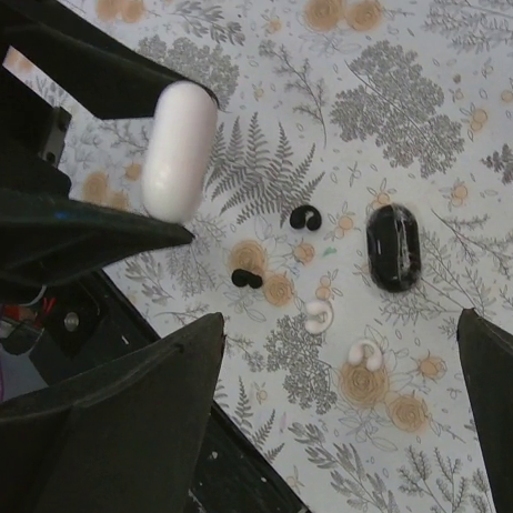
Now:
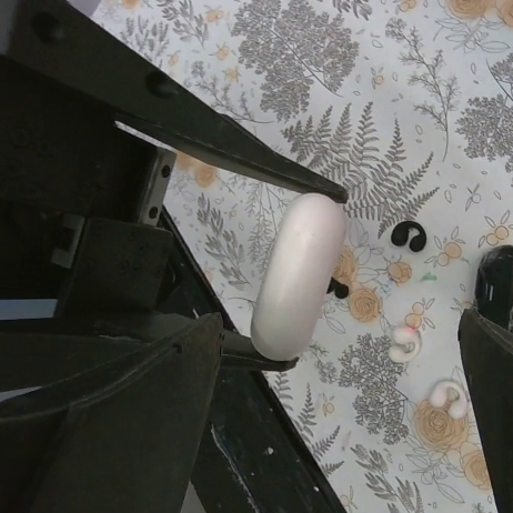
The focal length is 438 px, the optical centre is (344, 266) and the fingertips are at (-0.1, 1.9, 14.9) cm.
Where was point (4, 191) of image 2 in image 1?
out of view
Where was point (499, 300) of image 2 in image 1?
[386, 251]
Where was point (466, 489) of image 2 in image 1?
[397, 435]
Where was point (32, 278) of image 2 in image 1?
out of view
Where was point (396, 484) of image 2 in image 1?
[335, 450]
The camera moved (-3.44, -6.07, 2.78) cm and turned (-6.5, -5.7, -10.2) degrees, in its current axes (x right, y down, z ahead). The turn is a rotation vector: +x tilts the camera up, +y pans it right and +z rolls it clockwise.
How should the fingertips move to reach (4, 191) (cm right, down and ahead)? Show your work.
Match in image 1: out of view, so can't triangulate
Depth ≈ 13.4 cm
Right of the camera ≈ -10.6 cm
Down from the camera ≈ -2.3 cm
Offset = (right, down, depth) − fingertips = (-10.6, -2.3, 13.4) − (-0.1, 1.9, 14.9) = (-10.5, -4.2, -1.5) cm
Between the fingers? no
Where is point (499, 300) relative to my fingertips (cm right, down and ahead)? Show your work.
Match in image 1: (386, 251)
Lens distortion: small
With the camera's turn undone = (386, 251) rotated by (6.5, 5.7, 10.2) degrees = (438, 212)
Shift in y = 212 − 300 = -88 px
Pixels from centre = 212 − 266 = -54 px
Depth = (focal length × move down − pixels from centre × move ahead) ÷ shift = (438 × (-6.07) − (-54) × 2.78) ÷ (-88) = (-2658.66 − (-150.12)) ÷ (-88) = -2508.54 ÷ (-88) = 28.5 cm
Right of the camera = (x − centre x) × depth ÷ focal length = (499 − 344) × 28.5 ÷ 438 = 10.1 cm
Down from the camera = (y − centre y) × depth ÷ focal length = (300 − 266) × 28.5 ÷ 438 = 2.2 cm
Offset = (right, down, depth) − fingertips = (10.1, 2.2, 28.5) − (-0.1, 1.9, 14.9) = (10.2, 0.3, 13.6) cm
Between the fingers? no
